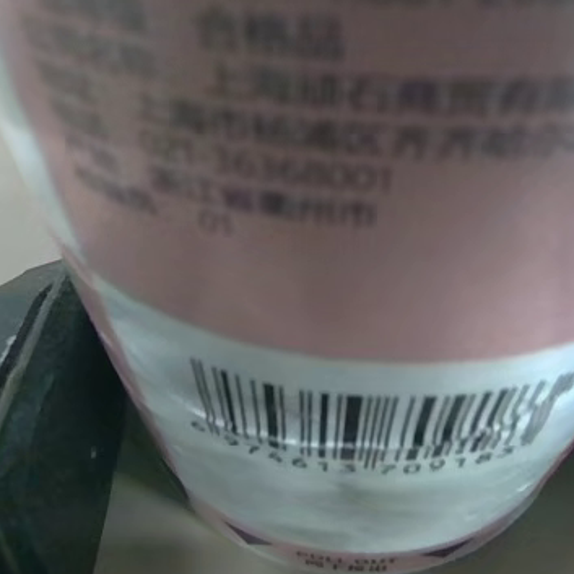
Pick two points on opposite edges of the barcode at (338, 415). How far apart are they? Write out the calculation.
Real size: about 3.1 cm
Opposite edges: (200, 411), (547, 421)
Apparent size = sqrt((547 - 200)^2 + (421 - 411)^2) = 347 px
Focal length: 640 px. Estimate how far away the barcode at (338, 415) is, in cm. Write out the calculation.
Distance = focal length * real size / apparent size = 640 * 3.1 / 347 = 5.7 cm
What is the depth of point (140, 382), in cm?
6.1
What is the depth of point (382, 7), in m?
0.03
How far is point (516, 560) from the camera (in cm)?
7.5
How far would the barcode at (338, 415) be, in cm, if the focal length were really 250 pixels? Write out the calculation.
Distance = focal length * real size / apparent size = 250 * 3.1 / 347 = 2.2 cm
